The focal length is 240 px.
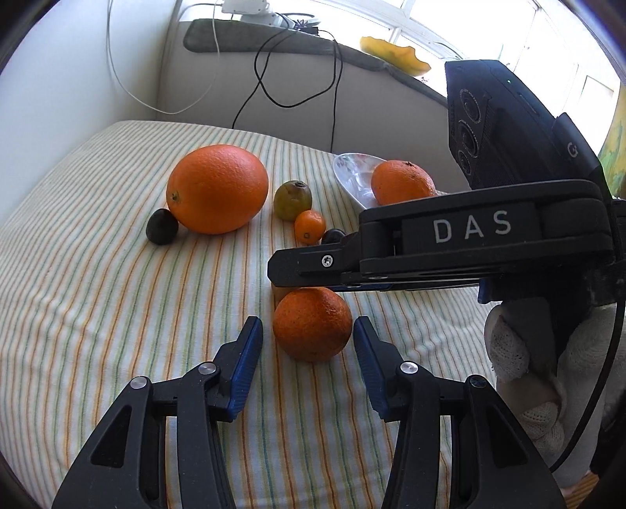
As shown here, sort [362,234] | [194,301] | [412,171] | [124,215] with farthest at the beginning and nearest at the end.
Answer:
[412,171] > [124,215] > [194,301] > [362,234]

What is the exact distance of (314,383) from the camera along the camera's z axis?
4.49 inches

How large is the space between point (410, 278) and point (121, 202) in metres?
0.214

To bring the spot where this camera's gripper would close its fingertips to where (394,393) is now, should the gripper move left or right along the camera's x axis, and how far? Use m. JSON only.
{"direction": "right", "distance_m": 0.030}

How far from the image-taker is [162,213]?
13.7 cm

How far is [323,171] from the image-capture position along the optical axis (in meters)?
0.286

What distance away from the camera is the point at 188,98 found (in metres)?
0.384

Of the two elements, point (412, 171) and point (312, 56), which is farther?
point (312, 56)

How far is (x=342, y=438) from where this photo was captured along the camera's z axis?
0.316 ft

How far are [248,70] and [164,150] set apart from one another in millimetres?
294

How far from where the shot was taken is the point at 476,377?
65mm

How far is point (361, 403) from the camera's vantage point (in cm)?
11.2

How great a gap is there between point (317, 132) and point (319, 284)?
486mm

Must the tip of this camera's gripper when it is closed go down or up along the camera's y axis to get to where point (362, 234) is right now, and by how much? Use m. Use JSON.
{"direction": "up", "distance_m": 0.042}

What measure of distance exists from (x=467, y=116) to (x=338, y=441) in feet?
0.571

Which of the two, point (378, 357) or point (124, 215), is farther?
point (124, 215)

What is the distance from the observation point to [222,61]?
337mm

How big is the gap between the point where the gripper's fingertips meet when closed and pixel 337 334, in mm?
27

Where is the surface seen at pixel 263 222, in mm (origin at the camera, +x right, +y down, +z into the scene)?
(-37, -30, 190)

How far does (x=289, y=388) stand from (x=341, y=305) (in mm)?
51

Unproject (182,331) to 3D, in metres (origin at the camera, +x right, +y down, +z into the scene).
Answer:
(-0.067, 0.038, 0.111)

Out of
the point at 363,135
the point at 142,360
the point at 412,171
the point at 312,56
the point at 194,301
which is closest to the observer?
the point at 142,360

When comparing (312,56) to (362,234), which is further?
(312,56)

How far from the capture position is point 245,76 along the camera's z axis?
37.0cm

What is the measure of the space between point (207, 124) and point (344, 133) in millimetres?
311

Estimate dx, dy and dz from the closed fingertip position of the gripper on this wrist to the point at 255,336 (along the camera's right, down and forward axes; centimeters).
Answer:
(-2.4, 0.0, -2.5)

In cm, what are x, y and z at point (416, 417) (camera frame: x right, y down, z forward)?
(3.1, 4.5, 5.3)
